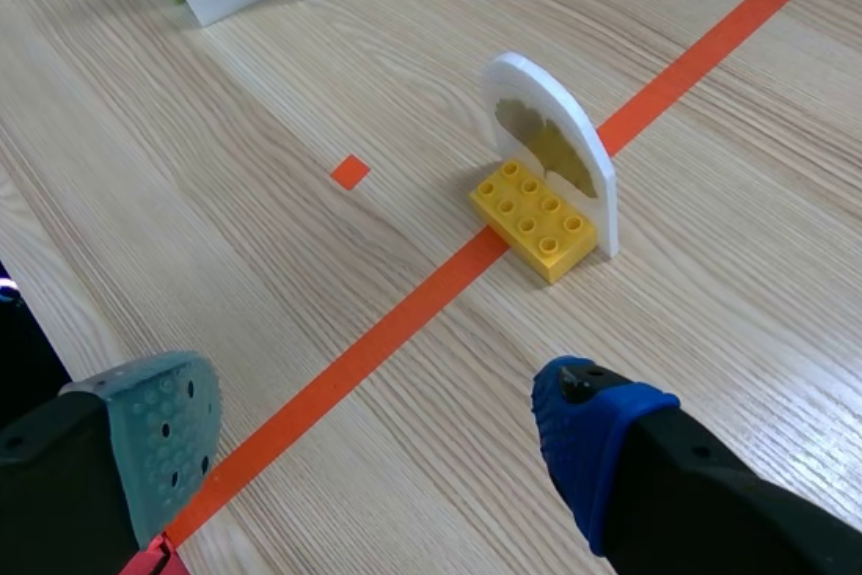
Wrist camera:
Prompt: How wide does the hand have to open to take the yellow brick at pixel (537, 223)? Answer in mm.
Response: Around 33 millimetres across.

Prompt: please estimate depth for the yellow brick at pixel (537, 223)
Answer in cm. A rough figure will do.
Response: I'd estimate 31 centimetres.

